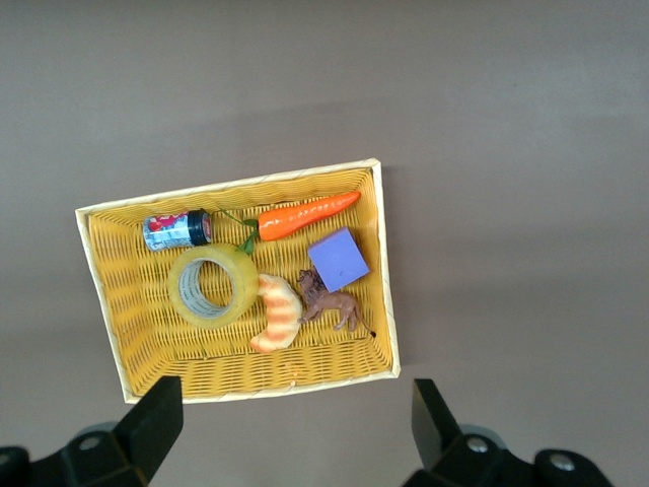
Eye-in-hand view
Is the fingertip distance to the brown toy animal at (x=318, y=298) shorter than 74 cm? Format: JSON
Answer: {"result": true}
What's the fingertip-to-target distance if the target is the carrot at (x=280, y=222) (centimetres)? Format: JSON
Answer: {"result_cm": 36.4}
Say the depth of the tape at (x=190, y=301). (in centimetres) Format: JSON
Answer: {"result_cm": 53.3}
gripper to the tape at (x=190, y=301): go left or go right? Format: JSON
Answer: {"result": "left"}
Need depth of the purple block at (x=337, y=258) from the camera. (in centimetres) Format: JSON
Answer: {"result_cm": 50.3}
